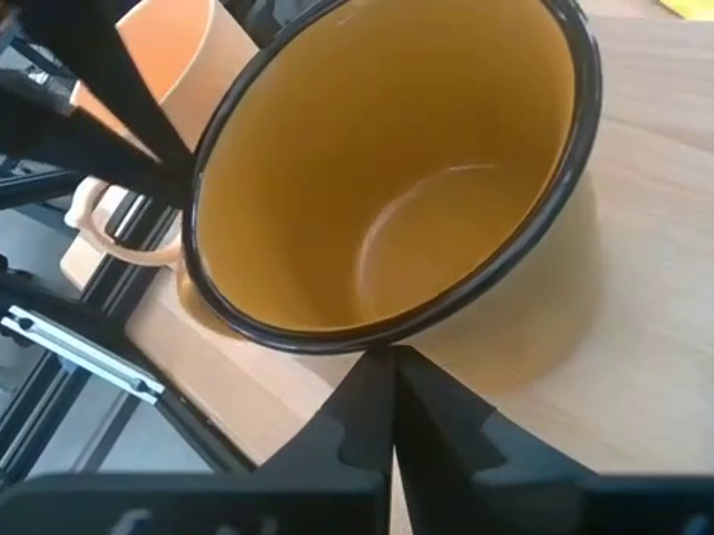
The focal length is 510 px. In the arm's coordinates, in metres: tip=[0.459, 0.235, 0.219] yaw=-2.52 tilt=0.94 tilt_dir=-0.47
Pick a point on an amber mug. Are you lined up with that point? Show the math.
Amber mug: pixel (387, 222)
Where the gripper would land if it went straight down: (513, 418)
Gap right in the image ~ -0.036 m
Gap up in the image ~ 0.080 m
Image right, in the arm's axes = (cos(yaw), sin(yaw)) = (cos(-2.52), sin(-2.52)) = (-0.813, -0.582)
Image up, in the arm's axes = (-sin(yaw), cos(yaw)) = (0.582, -0.813)
Move = gap right * image right + gap up * image up = -0.036 * (-0.813, -0.582) + 0.080 * (0.582, -0.813) = (0.076, -0.044) m
Target = tip + move = (0.459, 0.235) + (0.076, -0.044) = (0.535, 0.191) m
Length of the move = sqrt(0.076**2 + (-0.044)**2) = 0.088 m
Lined up (within 0.02 m)? 0.088 >= 0.02, so no
